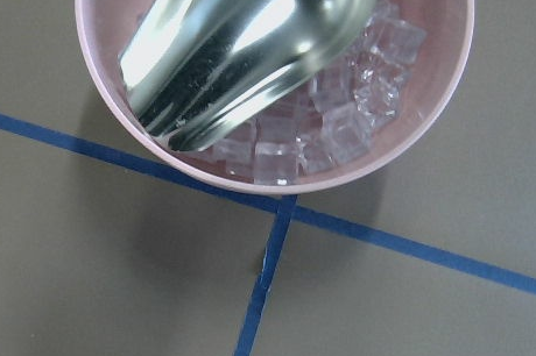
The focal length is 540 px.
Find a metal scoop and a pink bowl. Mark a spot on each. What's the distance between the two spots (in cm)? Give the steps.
Metal scoop: at (226, 41), depth ≈ 29.2 cm
Pink bowl: at (436, 0), depth ≈ 29.8 cm
Gap across the image ≈ 11.9 cm
Depth gap = 29.8 - 29.2 = 0.6 cm
Straight-line distance = sqrt(gap across the image^2 + depth gap^2) = sqrt(11.9^2 + 0.6^2) = 11.9 cm
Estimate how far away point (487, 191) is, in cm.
36.0
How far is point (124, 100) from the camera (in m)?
0.30
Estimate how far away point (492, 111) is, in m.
0.36
